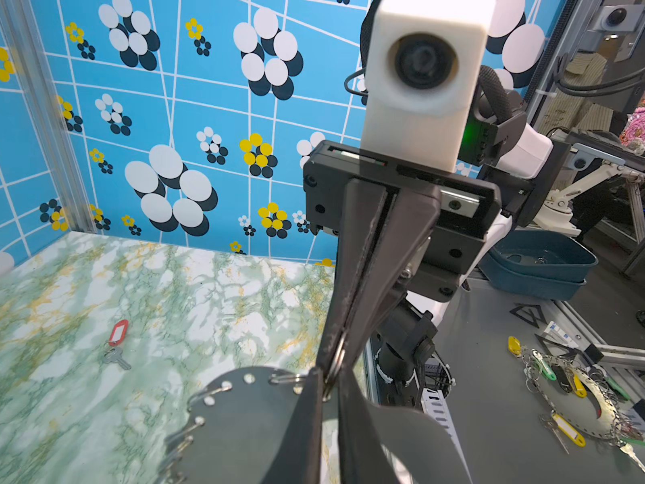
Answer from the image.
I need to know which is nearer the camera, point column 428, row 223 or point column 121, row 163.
point column 428, row 223
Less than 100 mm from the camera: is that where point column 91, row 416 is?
no
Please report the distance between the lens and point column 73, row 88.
581 mm
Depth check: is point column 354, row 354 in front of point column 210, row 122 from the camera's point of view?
yes
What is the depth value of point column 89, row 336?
404 mm
